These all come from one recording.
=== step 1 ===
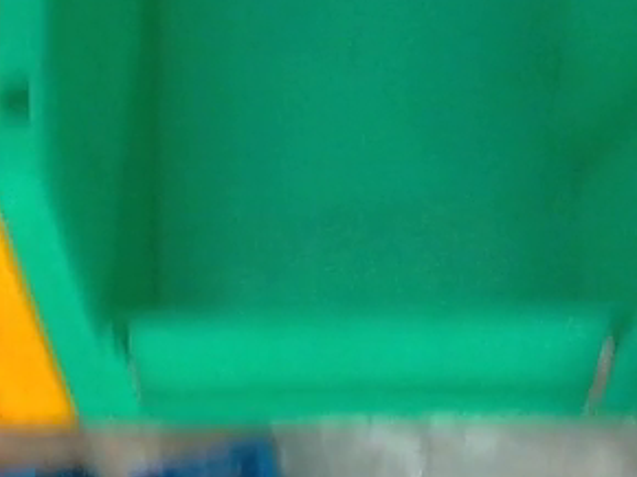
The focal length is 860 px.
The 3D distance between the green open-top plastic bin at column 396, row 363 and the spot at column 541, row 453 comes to 56 millimeters.
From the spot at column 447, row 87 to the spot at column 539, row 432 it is 84 millimeters.
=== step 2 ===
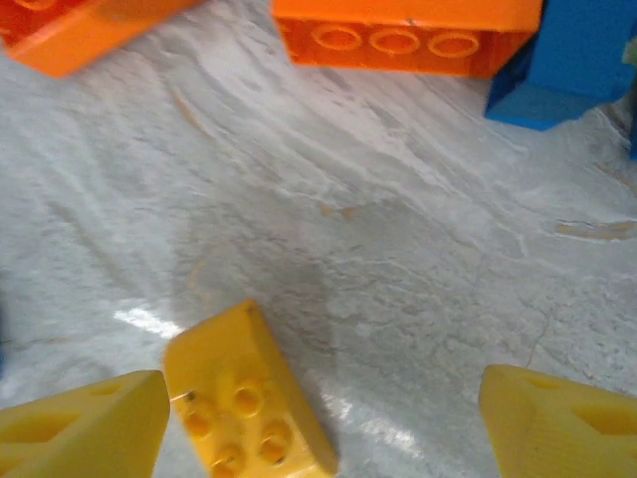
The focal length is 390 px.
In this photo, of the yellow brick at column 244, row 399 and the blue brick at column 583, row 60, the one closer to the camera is the blue brick.
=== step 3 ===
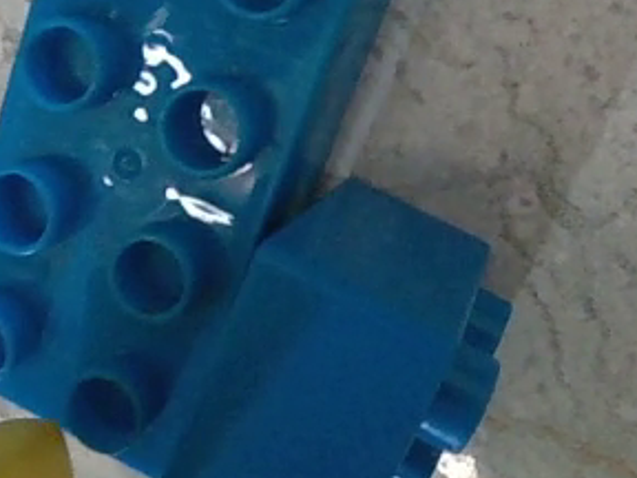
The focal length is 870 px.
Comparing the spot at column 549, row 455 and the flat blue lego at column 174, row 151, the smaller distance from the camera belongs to the flat blue lego at column 174, row 151.
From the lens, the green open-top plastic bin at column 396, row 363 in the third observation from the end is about 168 millimeters away.
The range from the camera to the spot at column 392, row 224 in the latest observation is 93 millimeters.
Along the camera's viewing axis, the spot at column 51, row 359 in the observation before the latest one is 138 millimeters out.
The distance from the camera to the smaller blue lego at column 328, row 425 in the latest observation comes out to 76 millimeters.
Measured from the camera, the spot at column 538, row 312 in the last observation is 101 millimeters away.
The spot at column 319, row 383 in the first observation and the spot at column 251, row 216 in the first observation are 57 millimeters apart.
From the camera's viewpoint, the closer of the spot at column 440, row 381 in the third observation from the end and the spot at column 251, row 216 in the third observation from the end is the spot at column 440, row 381 in the third observation from the end.
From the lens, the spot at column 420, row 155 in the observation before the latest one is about 123 millimeters away.
